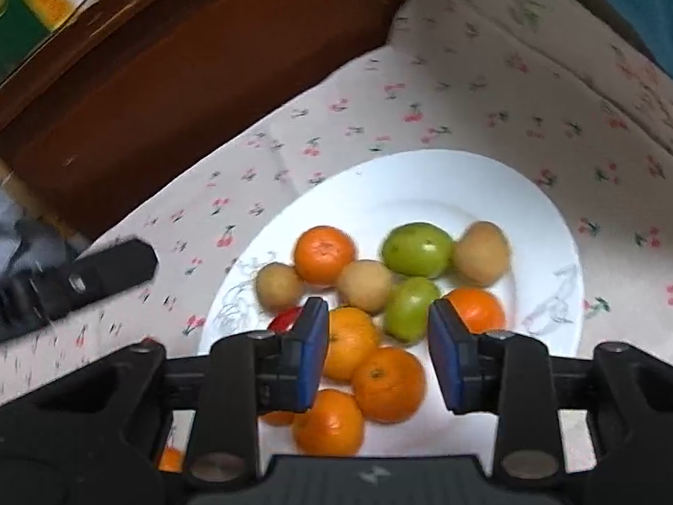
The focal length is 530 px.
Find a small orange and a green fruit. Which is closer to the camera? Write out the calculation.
Small orange: at (330, 429), depth ≈ 19.9 cm
Green fruit: at (417, 248), depth ≈ 24.3 cm
Comparison: 19.9 < 24.3
Answer: small orange
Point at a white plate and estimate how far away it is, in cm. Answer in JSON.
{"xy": [449, 191], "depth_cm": 28.2}
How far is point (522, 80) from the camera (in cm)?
29.6
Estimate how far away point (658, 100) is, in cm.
18.6
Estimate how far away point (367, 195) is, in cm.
31.0
